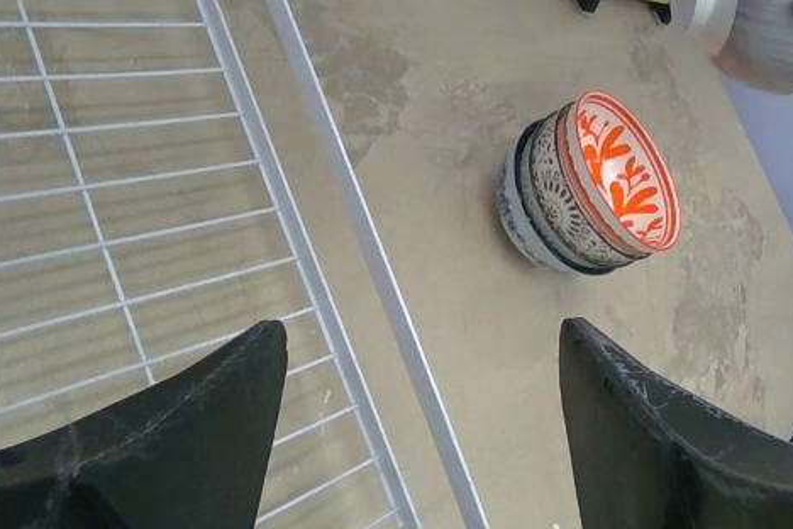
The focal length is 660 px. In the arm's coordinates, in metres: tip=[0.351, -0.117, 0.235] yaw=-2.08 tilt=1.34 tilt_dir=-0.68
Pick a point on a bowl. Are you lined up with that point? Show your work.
Bowl: at (614, 167)
Where the gripper would land, going straight down: (165, 443)
Gap right in the picture ≈ 0.259 m
Gap up in the picture ≈ 0.207 m
Picture right, in the arm's axes = (cos(yaw), sin(yaw)) = (cos(-2.08), sin(-2.08)) = (-0.487, -0.873)
Picture up, in the arm's axes = (-sin(yaw), cos(yaw)) = (0.873, -0.487)
Move = gap right × picture right + gap up × picture up = 0.259 × (-0.487, -0.873) + 0.207 × (0.873, -0.487) = (0.055, -0.327) m
Target = tip + move = (0.351, -0.117) + (0.055, -0.327) = (0.406, -0.444) m
Length of the move = √(0.055² + (-0.327)²) = 0.332 m
Lined up (within 0.02 m)? 0.332 ≥ 0.02, so no
